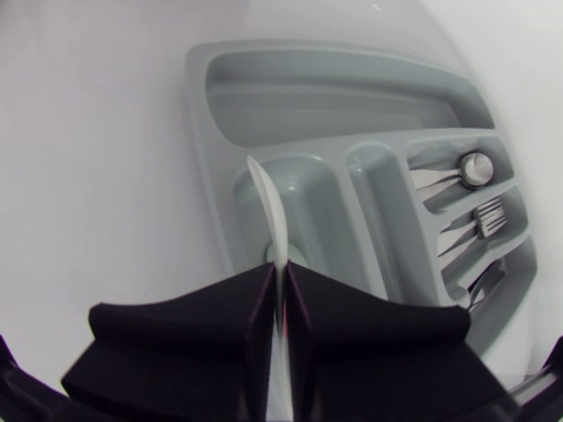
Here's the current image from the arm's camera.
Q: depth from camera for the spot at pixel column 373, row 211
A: ~18.3 cm
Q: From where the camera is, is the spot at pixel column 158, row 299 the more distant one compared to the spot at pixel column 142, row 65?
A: no
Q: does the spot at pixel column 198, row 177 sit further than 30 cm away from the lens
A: no
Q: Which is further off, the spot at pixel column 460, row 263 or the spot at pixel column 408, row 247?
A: the spot at pixel column 460, row 263
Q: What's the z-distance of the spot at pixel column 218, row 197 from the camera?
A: ~12.5 cm
